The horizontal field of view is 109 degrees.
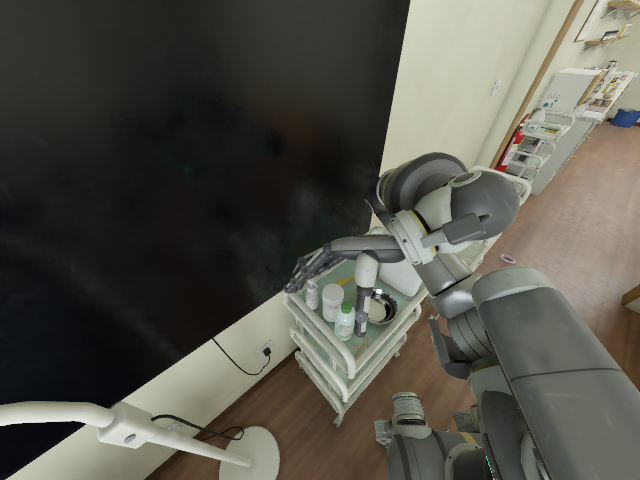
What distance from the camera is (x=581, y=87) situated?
221.1cm

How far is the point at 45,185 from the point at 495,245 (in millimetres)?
2777

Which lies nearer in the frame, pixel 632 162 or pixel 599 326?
pixel 599 326

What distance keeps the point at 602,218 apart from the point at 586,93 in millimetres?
1299

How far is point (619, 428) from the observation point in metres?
0.164

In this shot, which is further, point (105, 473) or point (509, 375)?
point (105, 473)

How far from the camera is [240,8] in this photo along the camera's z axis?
0.379m

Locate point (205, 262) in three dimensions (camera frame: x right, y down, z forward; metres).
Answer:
(-0.293, 0.058, 0.586)

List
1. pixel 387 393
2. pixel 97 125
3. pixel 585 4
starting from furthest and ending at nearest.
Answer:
pixel 585 4 > pixel 387 393 > pixel 97 125

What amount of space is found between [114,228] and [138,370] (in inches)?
17.28

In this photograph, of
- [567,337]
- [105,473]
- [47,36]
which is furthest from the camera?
[105,473]

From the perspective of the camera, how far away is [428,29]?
30.84 inches

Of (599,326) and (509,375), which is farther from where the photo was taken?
(599,326)

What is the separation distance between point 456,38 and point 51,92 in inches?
49.22

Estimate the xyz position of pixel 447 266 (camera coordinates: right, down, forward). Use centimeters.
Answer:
(24.3, 5.1, 43.7)

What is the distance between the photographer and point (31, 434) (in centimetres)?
50.8

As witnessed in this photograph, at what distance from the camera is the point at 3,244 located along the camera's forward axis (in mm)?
335

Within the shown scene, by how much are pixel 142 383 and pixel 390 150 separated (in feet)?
3.931

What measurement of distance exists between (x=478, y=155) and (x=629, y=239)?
5.979 ft

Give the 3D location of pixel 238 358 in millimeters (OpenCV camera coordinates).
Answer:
(-369, 537, 1037)

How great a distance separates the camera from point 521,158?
236.7 centimetres

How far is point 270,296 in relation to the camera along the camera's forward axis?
857 millimetres

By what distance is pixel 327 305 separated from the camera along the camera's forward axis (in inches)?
28.93
